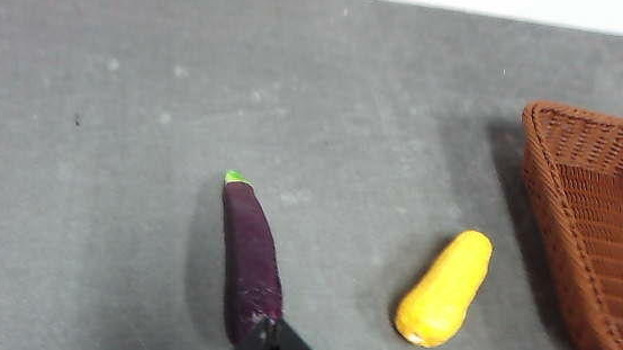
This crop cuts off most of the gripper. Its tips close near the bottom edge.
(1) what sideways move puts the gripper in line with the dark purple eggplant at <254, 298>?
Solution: Left by 1.2 cm
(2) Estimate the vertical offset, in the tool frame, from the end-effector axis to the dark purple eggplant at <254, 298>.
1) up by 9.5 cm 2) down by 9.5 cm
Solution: 2) down by 9.5 cm
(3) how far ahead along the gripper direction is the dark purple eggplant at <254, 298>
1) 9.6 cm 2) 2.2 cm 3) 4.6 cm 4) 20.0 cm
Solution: 4) 20.0 cm
